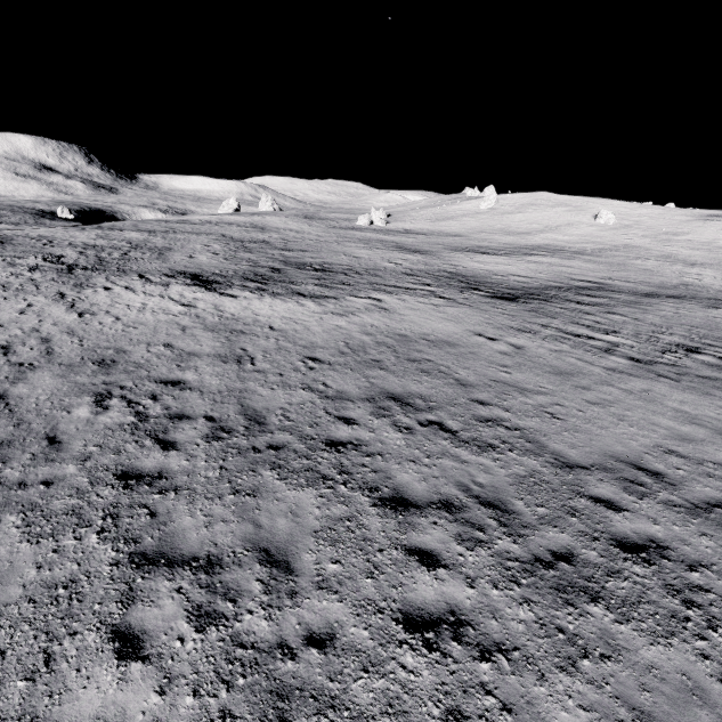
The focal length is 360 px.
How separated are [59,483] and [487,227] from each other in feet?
243

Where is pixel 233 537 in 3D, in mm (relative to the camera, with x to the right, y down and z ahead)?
(-2083, 2880, 5979)

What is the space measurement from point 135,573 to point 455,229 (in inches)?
2846

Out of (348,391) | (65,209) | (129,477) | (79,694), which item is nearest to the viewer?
(79,694)

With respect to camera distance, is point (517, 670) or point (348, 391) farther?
point (348, 391)

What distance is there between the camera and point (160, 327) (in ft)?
48.5

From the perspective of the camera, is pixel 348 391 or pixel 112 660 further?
pixel 348 391

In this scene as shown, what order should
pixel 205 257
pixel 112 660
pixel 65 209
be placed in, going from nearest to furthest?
pixel 112 660, pixel 205 257, pixel 65 209

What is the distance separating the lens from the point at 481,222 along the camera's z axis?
7187 cm

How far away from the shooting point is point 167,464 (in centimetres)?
746

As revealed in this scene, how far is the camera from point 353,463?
7.86 m

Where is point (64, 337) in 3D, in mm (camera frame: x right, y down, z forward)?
(-10713, -874, 13235)

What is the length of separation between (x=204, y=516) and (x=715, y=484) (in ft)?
34.9

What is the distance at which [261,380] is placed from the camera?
439 inches

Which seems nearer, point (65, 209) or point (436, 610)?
point (436, 610)

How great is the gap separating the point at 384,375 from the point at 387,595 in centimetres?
736

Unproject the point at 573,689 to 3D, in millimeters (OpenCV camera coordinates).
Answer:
(2525, 3907, 4352)

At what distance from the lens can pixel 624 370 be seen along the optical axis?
13.8 metres

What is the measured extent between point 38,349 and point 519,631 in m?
15.2

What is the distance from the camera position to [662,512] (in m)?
7.10

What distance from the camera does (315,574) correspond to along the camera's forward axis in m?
5.49

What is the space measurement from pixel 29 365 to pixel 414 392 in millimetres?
11631

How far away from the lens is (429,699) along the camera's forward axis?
4.18 meters
